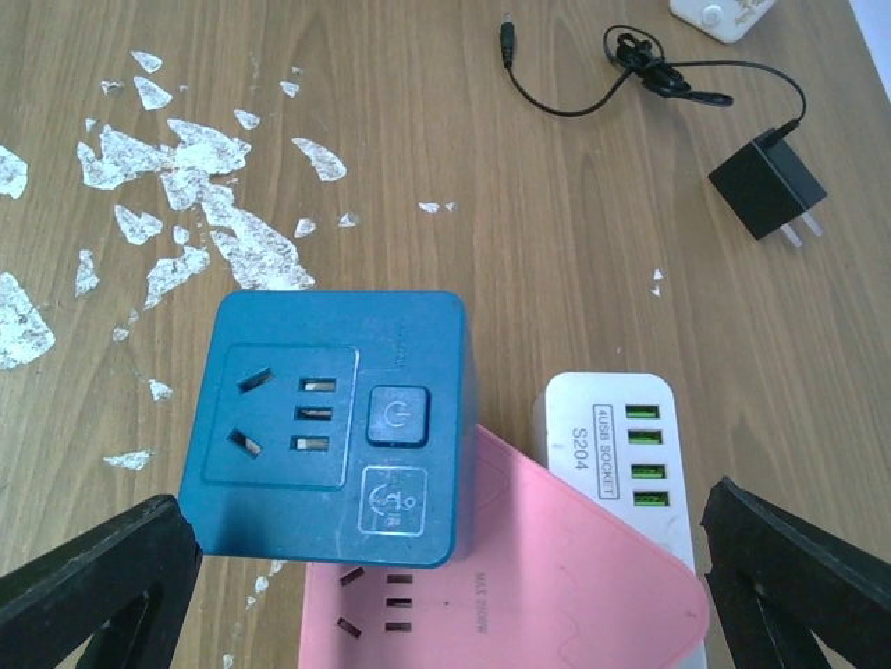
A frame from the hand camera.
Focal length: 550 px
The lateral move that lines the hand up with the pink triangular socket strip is 3.1 centimetres to the right.
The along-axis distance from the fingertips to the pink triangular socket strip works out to 3.5 centimetres.
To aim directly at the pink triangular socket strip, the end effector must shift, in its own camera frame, down.
